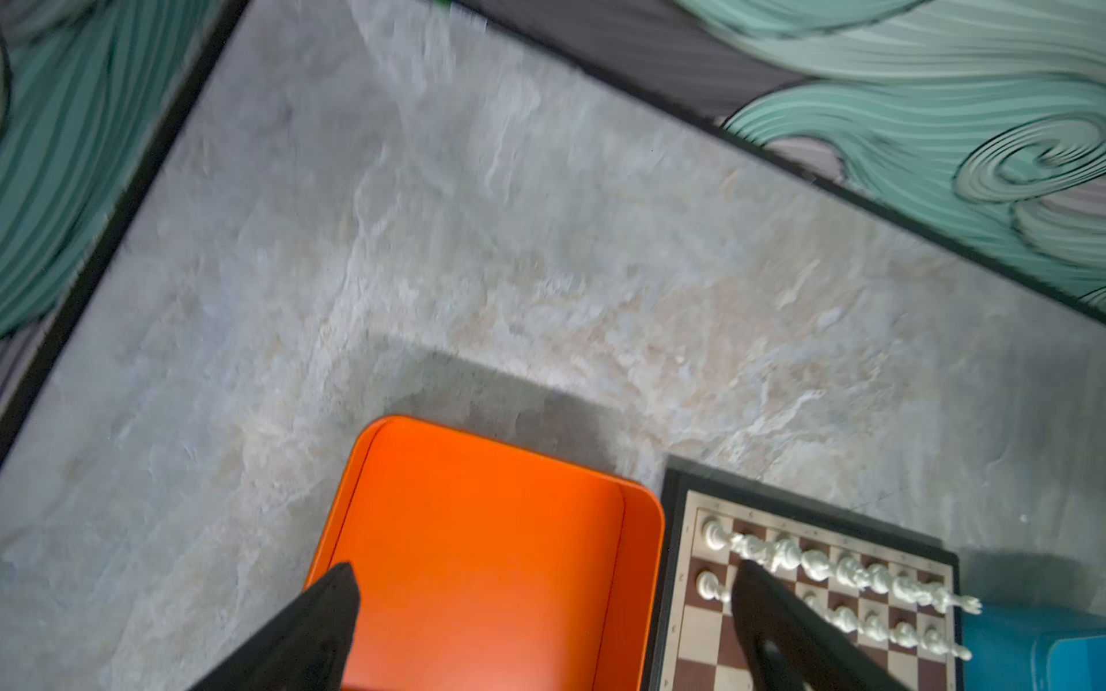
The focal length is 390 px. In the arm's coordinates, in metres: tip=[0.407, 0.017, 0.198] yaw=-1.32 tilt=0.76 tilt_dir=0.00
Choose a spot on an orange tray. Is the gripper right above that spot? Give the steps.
Orange tray: at (501, 548)
Going straight down, the gripper lands at: (480, 508)
Error right in the picture ≈ 0.016 m
Error up in the picture ≈ -0.024 m
Picture right, in the arm's axes = (cos(yaw), sin(yaw)) = (cos(-1.32), sin(-1.32)) = (0.248, -0.969)
Picture up, in the arm's axes = (-sin(yaw), cos(yaw)) = (0.969, 0.248)
Move = error right * picture right + error up * picture up = 0.016 * (0.248, -0.969) + (-0.024) * (0.969, 0.248) = (-0.019, -0.021) m
New position = tip + move = (0.407, 0.017) + (-0.019, -0.021) = (0.388, -0.004) m
Distance to move = sqrt((-0.019)^2 + (-0.021)^2) = 0.028 m
Lined up (within 0.02 m)? 0.028 >= 0.02, so no
